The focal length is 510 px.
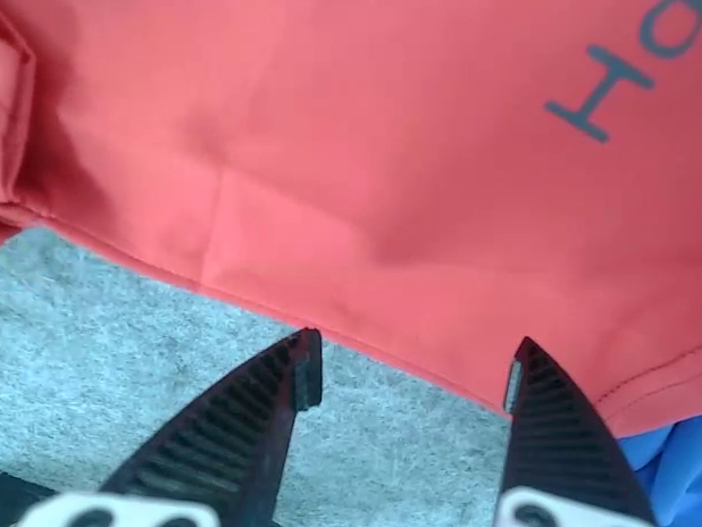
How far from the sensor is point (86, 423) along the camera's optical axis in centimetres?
23.0

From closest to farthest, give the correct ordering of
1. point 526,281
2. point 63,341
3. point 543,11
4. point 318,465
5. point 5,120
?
point 543,11 → point 5,120 → point 526,281 → point 63,341 → point 318,465

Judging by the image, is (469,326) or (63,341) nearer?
(469,326)

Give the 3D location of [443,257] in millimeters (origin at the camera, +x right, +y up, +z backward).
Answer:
(27, 2, -151)

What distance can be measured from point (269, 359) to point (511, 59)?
87 millimetres

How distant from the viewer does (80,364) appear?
20.4 centimetres

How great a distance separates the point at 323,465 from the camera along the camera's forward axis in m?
0.23

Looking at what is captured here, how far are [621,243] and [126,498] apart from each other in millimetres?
132

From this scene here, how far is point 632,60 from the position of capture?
11.3cm

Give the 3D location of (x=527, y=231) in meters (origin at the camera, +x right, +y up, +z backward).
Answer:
(0.049, 0.009, -0.142)

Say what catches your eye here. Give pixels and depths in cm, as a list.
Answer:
- red shirt (360, 136): 13.1 cm
- blue shirt (680, 460): 17.2 cm

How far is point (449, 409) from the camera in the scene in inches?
7.75

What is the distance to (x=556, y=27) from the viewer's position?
111 millimetres

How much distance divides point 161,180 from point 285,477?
0.507 ft

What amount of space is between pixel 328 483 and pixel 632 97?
0.650ft

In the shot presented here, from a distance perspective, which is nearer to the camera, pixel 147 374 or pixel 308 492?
pixel 147 374

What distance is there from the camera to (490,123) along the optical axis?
12.5cm

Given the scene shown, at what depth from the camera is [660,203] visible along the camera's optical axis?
132 millimetres
